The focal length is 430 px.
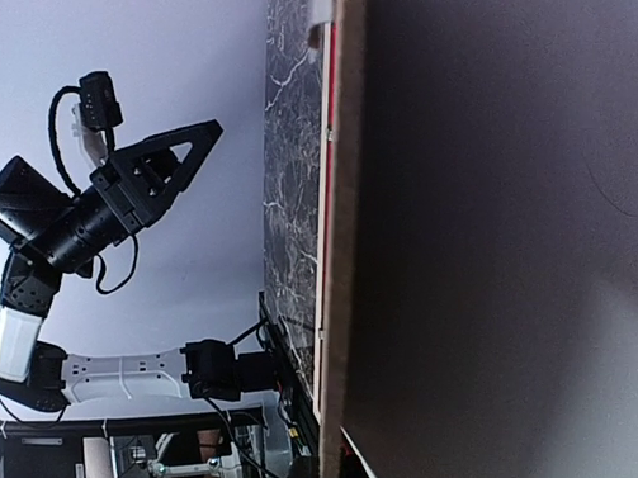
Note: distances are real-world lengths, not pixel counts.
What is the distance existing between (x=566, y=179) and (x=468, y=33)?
0.093 meters

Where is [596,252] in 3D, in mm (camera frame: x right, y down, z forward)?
(95, 4, 128)

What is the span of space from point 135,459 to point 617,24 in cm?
127.1

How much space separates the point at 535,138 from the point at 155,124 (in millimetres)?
692

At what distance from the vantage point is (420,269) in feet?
0.822

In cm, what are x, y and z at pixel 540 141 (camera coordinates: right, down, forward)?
(8.6, -3.8, 15.1)

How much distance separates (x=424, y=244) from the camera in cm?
24.5

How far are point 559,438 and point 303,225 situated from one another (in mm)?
390

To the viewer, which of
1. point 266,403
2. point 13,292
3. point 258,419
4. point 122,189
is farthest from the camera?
point 258,419

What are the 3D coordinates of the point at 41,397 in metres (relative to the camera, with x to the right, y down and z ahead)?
(-0.396, 0.221, 0.502)

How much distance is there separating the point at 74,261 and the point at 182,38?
0.487 m

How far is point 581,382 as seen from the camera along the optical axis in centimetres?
13.3

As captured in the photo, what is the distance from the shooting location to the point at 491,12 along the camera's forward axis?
0.168 metres

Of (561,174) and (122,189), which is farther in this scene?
(122,189)

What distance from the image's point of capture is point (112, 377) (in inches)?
21.88

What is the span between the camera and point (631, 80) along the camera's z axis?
0.352 ft

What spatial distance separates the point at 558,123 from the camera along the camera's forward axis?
0.463 ft

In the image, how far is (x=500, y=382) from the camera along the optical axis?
179 mm

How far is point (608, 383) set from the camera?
4.75 inches

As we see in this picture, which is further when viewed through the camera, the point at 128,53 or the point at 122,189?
the point at 128,53

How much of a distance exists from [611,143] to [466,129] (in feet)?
0.285

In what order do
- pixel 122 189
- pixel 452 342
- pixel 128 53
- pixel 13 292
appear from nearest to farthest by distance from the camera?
1. pixel 452 342
2. pixel 122 189
3. pixel 13 292
4. pixel 128 53

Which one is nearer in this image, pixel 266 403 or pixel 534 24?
pixel 534 24
